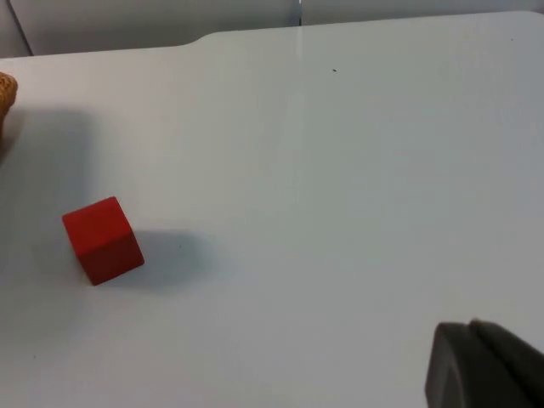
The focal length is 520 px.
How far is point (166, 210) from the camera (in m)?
0.525
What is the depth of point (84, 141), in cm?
59.9
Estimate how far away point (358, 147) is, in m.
0.577
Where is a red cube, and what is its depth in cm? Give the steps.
Location: (100, 234)
Edge pixels: (89, 205), (117, 275)
Span in the image = √((117 - 89)² + (275 - 205)²) = 75 px
Real span ≈ 6.8 cm
Distance = focal length × real span / span in the image = 520 × 6.8 / 75 = 47.1 cm
